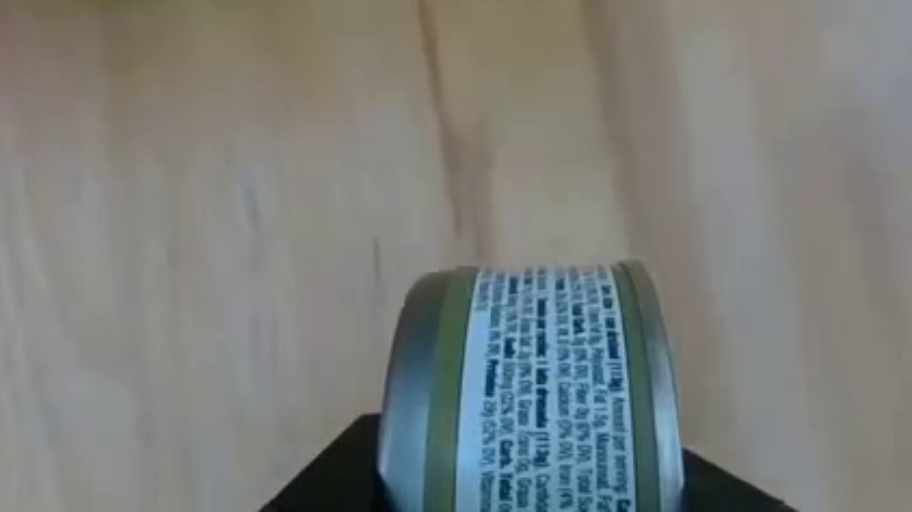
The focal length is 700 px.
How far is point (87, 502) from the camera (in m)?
0.185
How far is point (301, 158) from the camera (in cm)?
19.6
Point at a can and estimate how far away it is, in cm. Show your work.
Position in the image: (532, 456)
Edges: (383, 482), (681, 482)
Span in the image = 681 - 383 = 298 px
Physical span ~ 3.3 cm
Distance from the camera = focal length * physical span / span in the image = 700 * 3.3 / 298 = 7.8 cm
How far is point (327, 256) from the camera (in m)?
0.194
